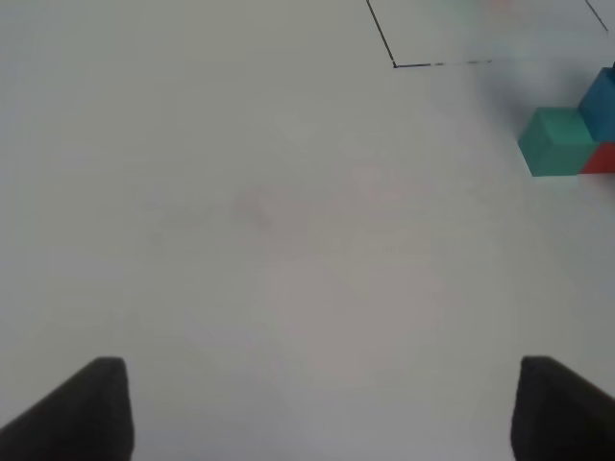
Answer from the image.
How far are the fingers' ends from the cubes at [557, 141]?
39.1 cm
